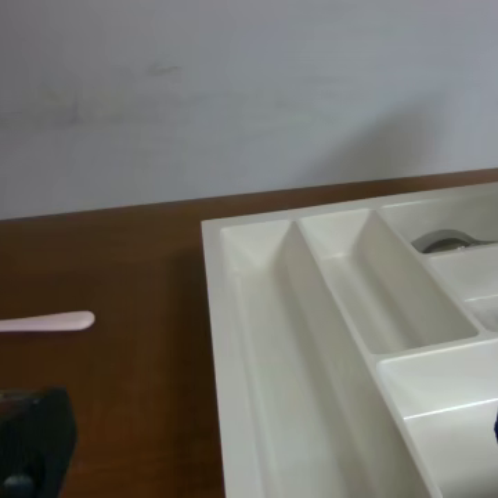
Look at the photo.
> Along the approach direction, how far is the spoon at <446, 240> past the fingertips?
13.8 inches along the approach axis.
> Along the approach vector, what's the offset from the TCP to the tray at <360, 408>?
Something like 5.2 inches.
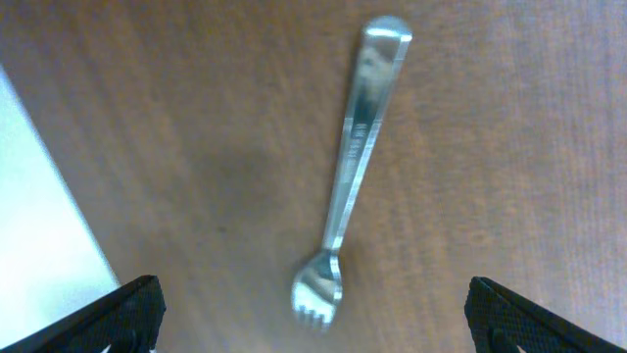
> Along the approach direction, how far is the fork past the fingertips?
2.7 inches along the approach axis.
